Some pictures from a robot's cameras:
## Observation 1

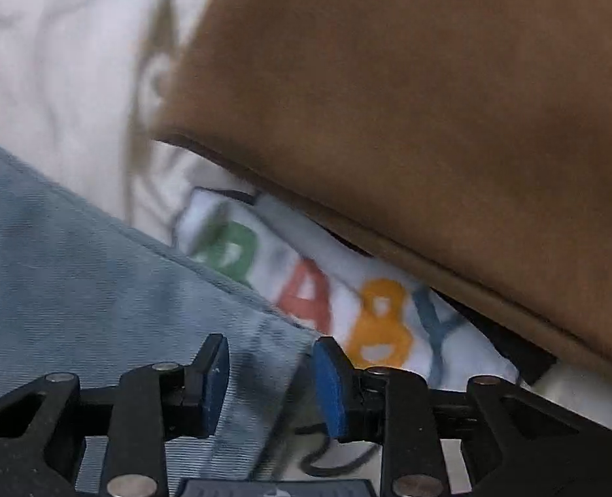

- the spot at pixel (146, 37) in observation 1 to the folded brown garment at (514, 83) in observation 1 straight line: 0.191 m
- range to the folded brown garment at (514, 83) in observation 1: 0.148 m
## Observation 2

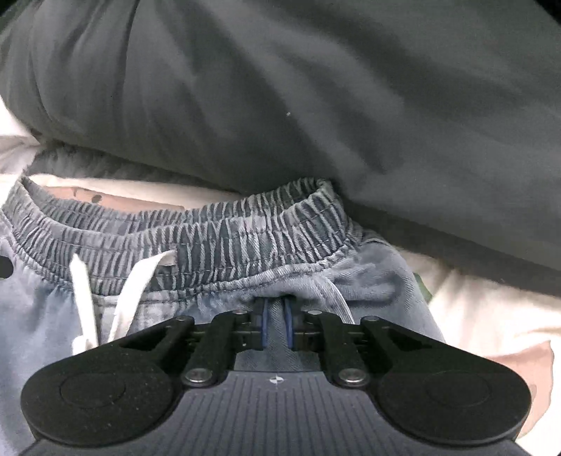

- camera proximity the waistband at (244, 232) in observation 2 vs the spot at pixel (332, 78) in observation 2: The spot at pixel (332, 78) in observation 2
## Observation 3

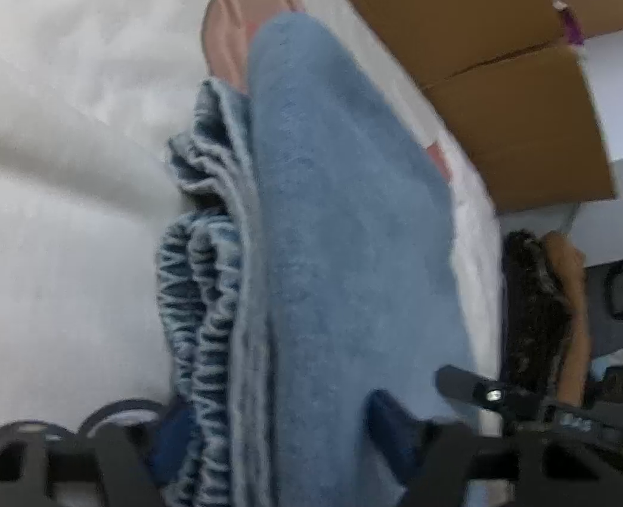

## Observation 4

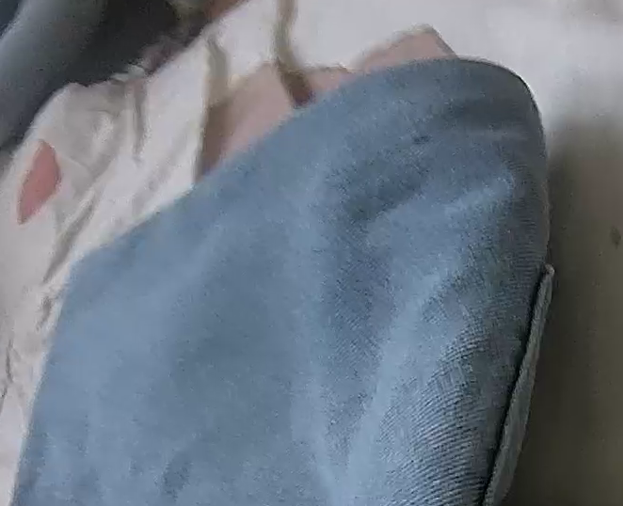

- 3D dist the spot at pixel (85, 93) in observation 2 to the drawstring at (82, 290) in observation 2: 0.144 m
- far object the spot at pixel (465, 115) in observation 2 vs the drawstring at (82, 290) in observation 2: The drawstring at (82, 290) in observation 2
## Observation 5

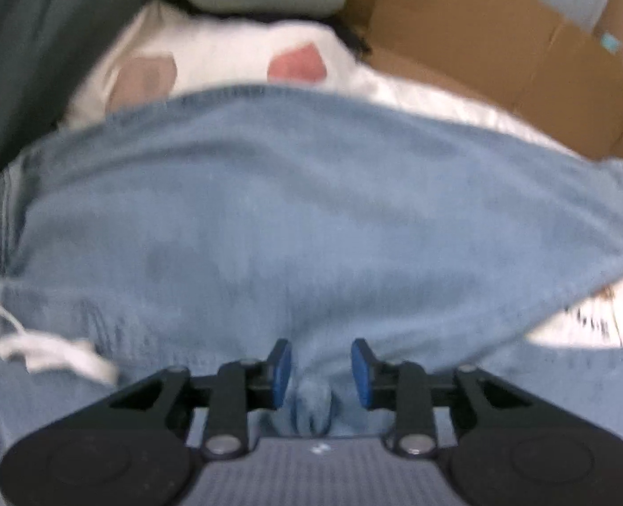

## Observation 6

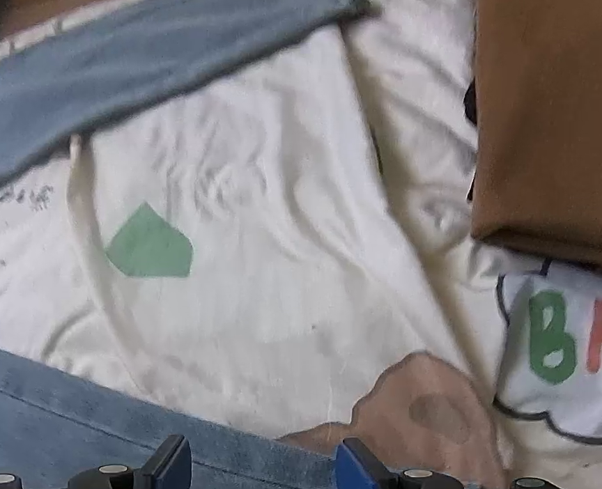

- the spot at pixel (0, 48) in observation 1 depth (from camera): 0.233 m
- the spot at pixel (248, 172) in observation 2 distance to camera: 0.147 m
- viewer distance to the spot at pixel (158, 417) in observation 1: 0.077 m
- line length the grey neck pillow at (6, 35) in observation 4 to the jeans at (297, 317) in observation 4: 0.624 m
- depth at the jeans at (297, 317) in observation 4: 0.187 m
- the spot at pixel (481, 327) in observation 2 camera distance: 0.130 m
